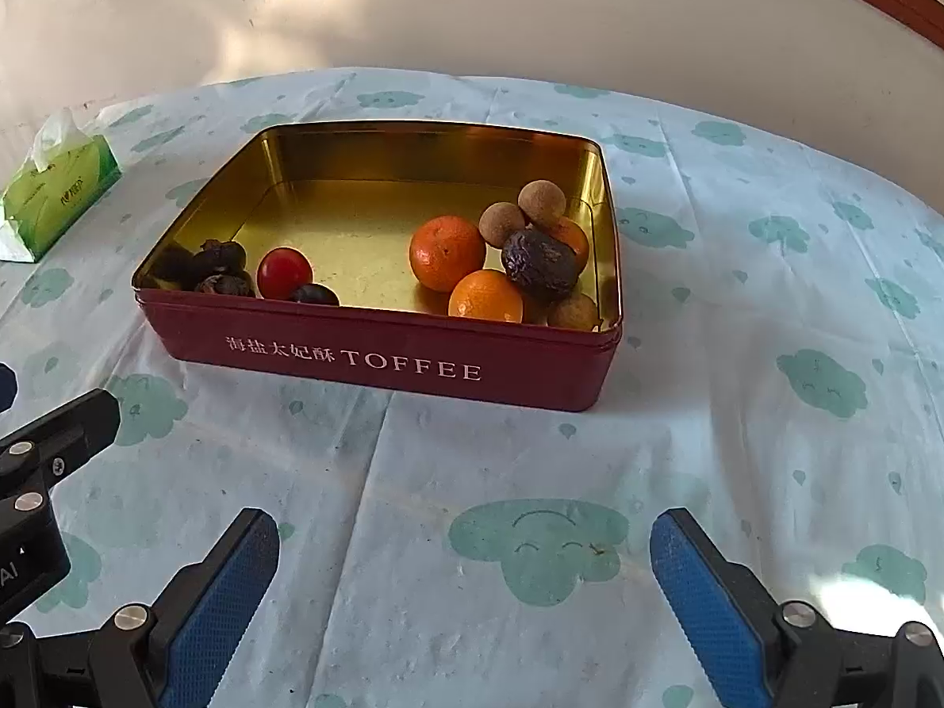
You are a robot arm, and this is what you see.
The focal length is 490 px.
### Which direction, right or left as seen by the camera, moves the dark wrinkled fruit at (540,262) horizontally farther from the green tissue pack? Format: JSON
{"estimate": "right"}

### Would panning the wrist camera slightly right bring the green tissue pack nearer the image centre? Format: JSON
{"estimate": "no"}

